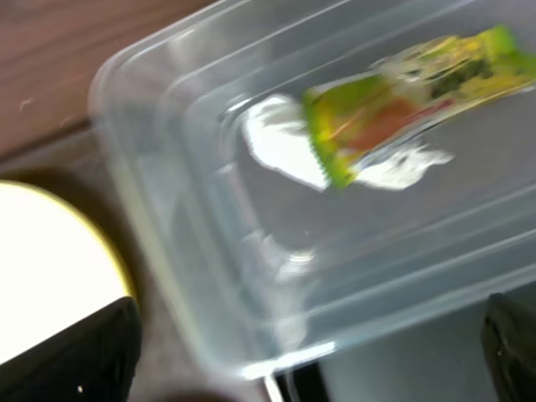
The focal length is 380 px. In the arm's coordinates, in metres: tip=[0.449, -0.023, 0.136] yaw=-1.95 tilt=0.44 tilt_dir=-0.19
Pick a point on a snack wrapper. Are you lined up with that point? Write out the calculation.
Snack wrapper: at (370, 110)
Where the gripper would land: (325, 248)
Error right in the image: about 0.024 m
Error up in the image: about 0.077 m
Image right, in the arm's axes = (cos(yaw), sin(yaw)) = (cos(-1.95), sin(-1.95)) = (-0.370, -0.929)
Image up, in the arm's axes = (-sin(yaw), cos(yaw)) = (0.929, -0.370)
Move = error right * image right + error up * image up = 0.024 * (-0.370, -0.929) + 0.077 * (0.929, -0.370) = (0.063, -0.051) m
Target = tip + move = (0.449, -0.023) + (0.063, -0.051) = (0.512, -0.074) m
Distance to move = sqrt(0.063^2 + (-0.051)^2) = 0.081 m
Lined up (within 0.02 m)? 0.081 >= 0.02, so no
